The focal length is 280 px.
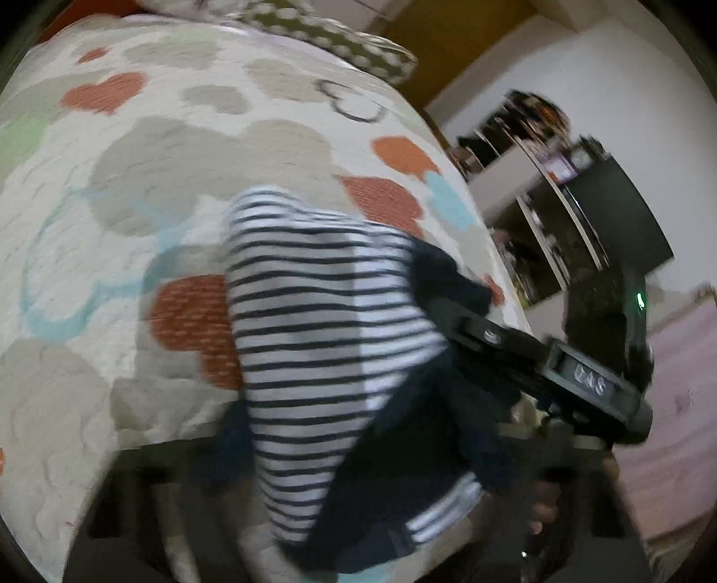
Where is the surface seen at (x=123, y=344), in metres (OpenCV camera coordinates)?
(-0.100, 0.018, 0.086)

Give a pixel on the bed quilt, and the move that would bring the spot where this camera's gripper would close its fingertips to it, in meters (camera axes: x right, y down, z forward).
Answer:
(135,180), offset (-0.131, -0.107, -0.018)

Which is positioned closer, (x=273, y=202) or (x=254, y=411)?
(x=254, y=411)

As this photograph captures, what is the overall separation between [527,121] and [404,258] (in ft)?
7.08

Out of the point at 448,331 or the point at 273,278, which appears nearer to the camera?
the point at 273,278

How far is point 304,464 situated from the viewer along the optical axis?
83mm

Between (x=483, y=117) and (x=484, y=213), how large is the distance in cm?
137.5

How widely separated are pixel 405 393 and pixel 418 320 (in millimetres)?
32

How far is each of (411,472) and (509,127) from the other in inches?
89.98

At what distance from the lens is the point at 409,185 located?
280 millimetres

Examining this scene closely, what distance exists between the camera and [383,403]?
9.6 centimetres

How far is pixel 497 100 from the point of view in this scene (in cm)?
182.2

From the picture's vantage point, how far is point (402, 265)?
12.4 centimetres

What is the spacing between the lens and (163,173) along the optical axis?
0.13m

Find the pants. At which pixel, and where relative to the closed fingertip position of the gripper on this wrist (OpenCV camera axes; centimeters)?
[314,341], offset (-1.4, -2.1, -3.4)

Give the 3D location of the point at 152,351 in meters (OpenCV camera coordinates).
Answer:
(-0.088, 0.022, 0.093)

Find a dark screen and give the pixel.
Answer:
(623, 215)

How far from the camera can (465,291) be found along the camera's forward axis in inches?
5.94

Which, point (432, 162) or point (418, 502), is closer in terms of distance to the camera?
point (418, 502)

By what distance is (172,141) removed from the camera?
0.14 m
